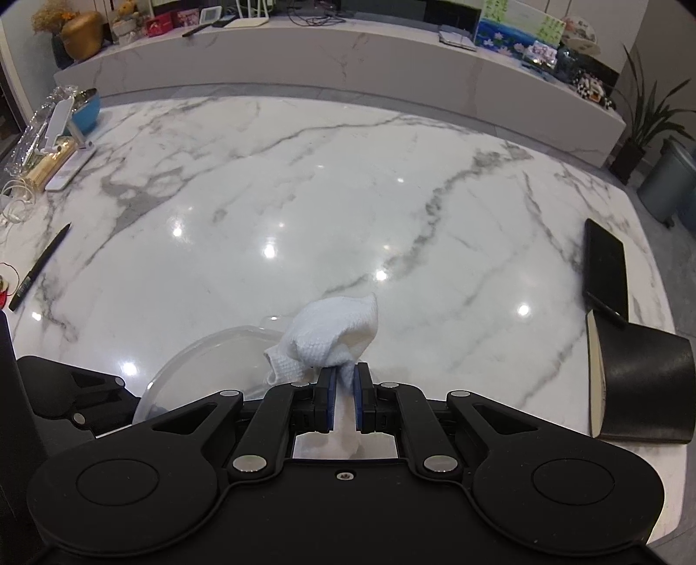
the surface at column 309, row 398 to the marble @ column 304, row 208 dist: 252 mm
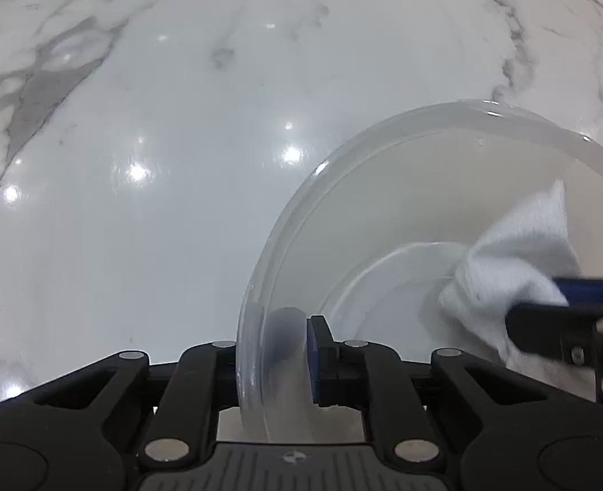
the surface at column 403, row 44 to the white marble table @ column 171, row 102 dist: 144 mm
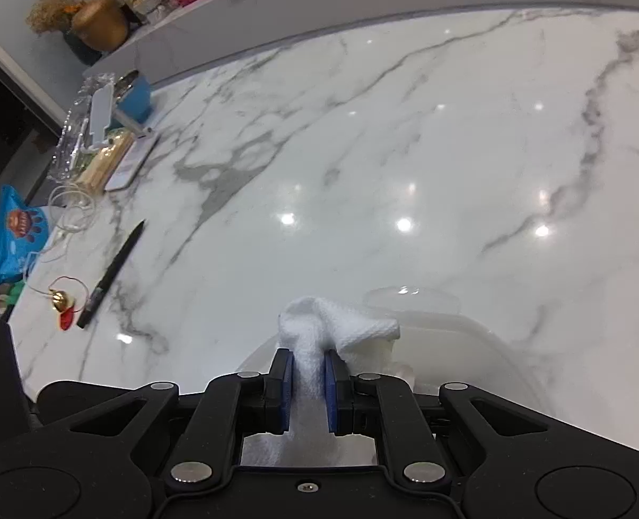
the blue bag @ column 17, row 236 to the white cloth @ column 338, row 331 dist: 685 mm
